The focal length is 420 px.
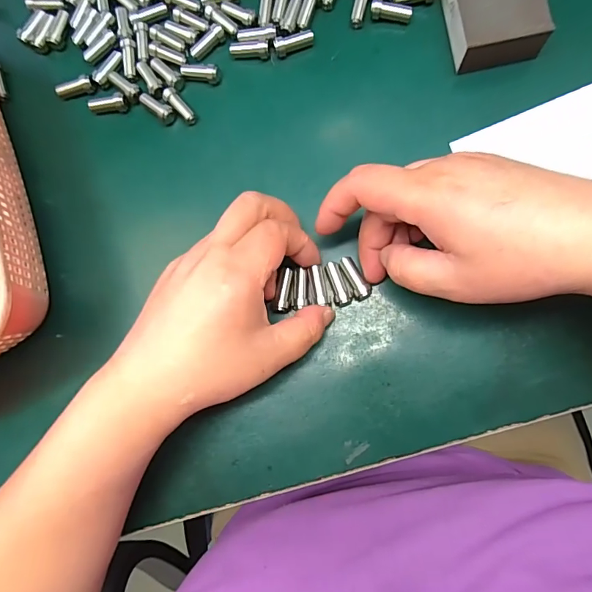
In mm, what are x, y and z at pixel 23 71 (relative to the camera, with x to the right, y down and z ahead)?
(-198, -164, 305)

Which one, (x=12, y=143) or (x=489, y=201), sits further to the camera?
(x=12, y=143)

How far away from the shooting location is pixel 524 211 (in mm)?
170

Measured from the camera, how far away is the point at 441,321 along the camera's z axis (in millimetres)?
249

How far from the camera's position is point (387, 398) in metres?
0.247

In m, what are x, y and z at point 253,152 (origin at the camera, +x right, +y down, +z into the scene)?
(-0.028, -0.094, 0.275)

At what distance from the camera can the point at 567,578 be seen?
0.577 feet

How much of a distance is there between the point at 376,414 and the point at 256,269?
0.114 m

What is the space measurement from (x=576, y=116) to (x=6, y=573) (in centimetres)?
39.9

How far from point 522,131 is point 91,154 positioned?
284 mm

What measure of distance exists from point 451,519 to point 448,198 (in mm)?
155

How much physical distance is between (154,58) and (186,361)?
21.7cm

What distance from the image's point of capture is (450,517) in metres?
0.208

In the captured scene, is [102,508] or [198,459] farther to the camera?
[198,459]

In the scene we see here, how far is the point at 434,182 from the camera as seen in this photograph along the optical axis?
0.602 feet

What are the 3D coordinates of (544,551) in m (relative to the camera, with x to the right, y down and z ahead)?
(0.111, 0.114, 0.186)

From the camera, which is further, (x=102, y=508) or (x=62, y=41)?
(x=62, y=41)

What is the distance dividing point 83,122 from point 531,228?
0.958 ft

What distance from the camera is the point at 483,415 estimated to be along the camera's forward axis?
24.1 centimetres

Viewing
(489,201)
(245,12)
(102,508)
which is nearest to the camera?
(489,201)

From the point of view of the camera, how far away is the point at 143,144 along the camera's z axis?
0.290 m

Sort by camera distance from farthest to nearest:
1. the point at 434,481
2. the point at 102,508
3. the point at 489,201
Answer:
1. the point at 434,481
2. the point at 102,508
3. the point at 489,201

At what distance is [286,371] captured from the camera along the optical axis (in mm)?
257
